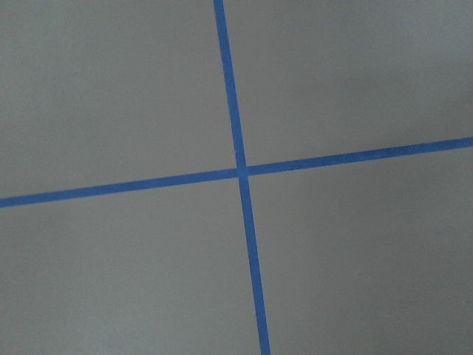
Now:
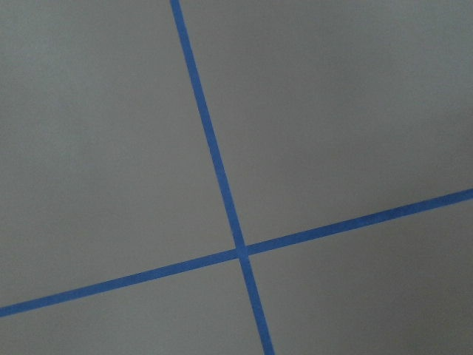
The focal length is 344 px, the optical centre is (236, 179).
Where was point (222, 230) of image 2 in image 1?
[226, 148]
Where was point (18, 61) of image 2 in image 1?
out of view
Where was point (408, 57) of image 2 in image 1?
out of view
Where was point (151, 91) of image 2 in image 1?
out of view
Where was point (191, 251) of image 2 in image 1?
[193, 163]
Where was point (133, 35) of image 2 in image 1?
out of view
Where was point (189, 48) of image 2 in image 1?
out of view
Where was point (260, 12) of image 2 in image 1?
out of view
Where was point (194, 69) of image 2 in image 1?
out of view
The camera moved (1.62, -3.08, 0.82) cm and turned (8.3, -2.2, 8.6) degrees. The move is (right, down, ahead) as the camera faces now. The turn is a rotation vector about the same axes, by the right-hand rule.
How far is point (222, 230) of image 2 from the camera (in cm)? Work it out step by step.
In image 1: (226, 148)
Lens distortion: small
With the camera's turn undone = (226, 148) rotated by (-8.3, 2.2, -8.6) degrees = (238, 199)
Disparity in y = 199 − 230 = -31 px
Pixels from centre = 199 − 179 = 20 px
Depth = (focal length × move down − pixels from centre × move ahead) / disparity = (344 × (-3.08) − 20 × 0.82) / (-31) = (-1059.52 − 16.4) / (-31) = -1075.92 / (-31) = 34.7 cm
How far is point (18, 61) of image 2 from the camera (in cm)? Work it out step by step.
In image 1: out of view, so can't triangulate
Depth by eye ≈ 38.3 cm
